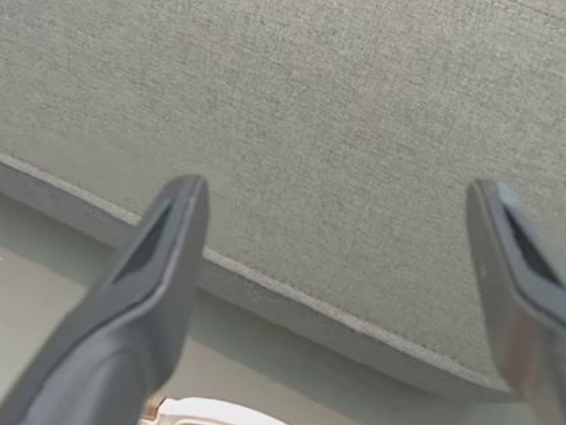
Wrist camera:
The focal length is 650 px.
Is pixel (275, 211) less than 22 centimetres from the camera? Write 1 for yes and 0 for no.
Answer: 0
With pixel (380, 140) as zero, what's the depth of pixel (31, 166)? Round it.
Answer: 12 centimetres.
Which is further off, pixel (248, 341) or pixel (339, 77)?
Answer: Pixel (248, 341).
At what distance from the camera does pixel (387, 246) appear? Round it.
Answer: 35 centimetres.
what depth is pixel (314, 66) at
Round it.
Answer: 31 centimetres.
How far is pixel (380, 140) located from pixel (275, 211)? Round it.
Answer: 8 centimetres.
